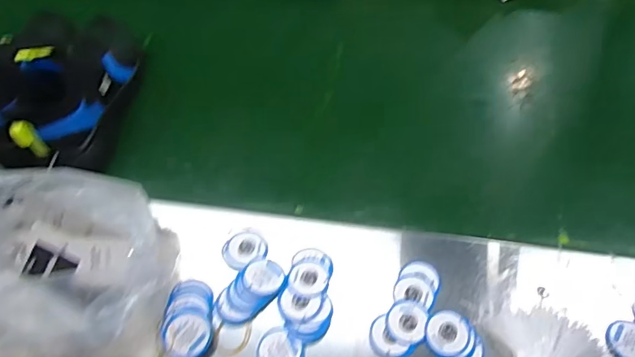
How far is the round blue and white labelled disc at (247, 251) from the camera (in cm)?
54.8
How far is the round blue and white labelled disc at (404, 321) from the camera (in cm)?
50.0
